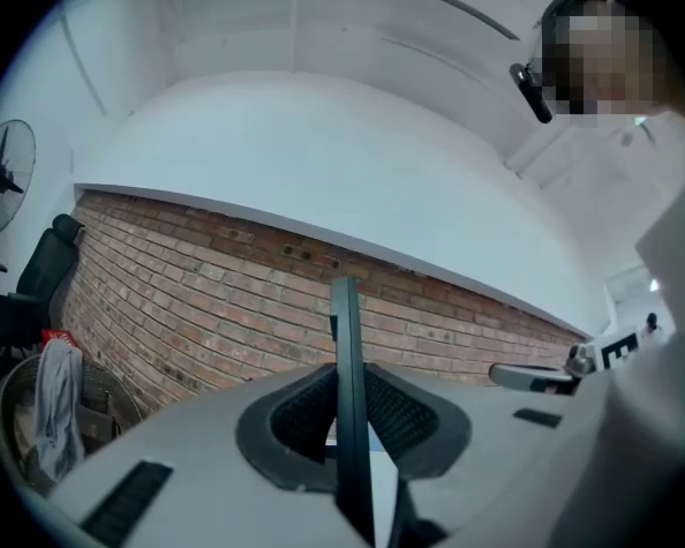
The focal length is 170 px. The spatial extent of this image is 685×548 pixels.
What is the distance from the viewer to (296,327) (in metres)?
0.57

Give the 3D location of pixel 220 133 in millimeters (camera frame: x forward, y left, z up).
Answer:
(648, 634, 731)

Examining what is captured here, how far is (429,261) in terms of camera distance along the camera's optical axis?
0.58 meters

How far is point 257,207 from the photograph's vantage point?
0.54 metres

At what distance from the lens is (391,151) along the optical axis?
2.482 feet

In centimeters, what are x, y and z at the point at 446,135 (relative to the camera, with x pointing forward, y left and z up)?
(98.2, -78.1, 105.3)

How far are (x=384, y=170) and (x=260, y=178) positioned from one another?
0.53m

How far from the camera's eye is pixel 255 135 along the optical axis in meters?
0.66

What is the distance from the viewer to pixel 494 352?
2.136 feet

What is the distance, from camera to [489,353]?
0.65m

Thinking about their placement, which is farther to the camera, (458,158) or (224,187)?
(458,158)

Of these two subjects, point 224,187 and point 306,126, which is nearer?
point 224,187

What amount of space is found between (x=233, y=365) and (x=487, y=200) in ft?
4.79

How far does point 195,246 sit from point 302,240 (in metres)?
0.46

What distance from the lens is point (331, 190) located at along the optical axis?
0.61 metres

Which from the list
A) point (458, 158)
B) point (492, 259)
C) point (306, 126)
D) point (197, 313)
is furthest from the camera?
point (458, 158)

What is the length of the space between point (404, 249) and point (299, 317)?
435 mm
